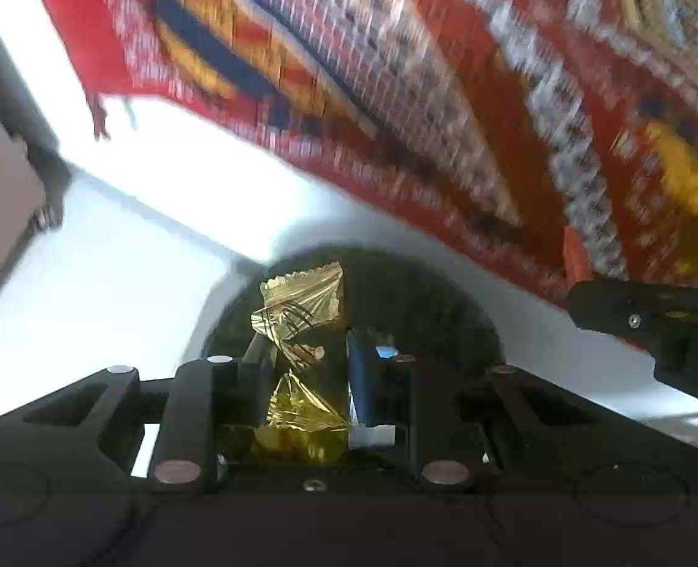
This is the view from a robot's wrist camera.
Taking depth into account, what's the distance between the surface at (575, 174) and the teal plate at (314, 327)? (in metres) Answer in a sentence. I don't see any teal plate in this image.
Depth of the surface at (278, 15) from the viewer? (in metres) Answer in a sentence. The surface at (278, 15) sits about 0.239 m away.
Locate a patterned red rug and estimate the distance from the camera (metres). (439, 57), 0.233 m
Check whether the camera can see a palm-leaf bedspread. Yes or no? no
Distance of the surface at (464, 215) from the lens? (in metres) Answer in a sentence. The depth is 0.358 m.
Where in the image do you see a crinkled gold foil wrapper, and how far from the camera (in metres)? (302, 332), 0.150 m
